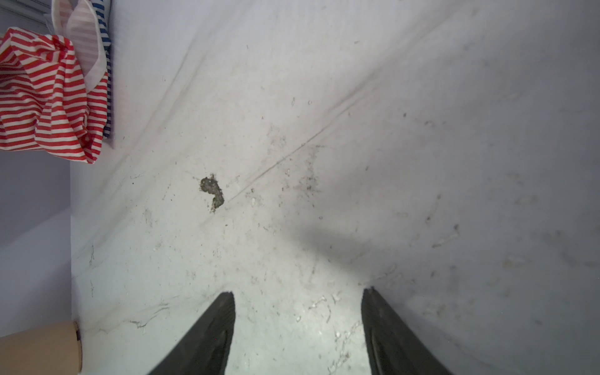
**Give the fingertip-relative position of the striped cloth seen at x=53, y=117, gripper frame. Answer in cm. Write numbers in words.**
Twenty-nine centimetres to the left, four centimetres up and nineteen centimetres forward.

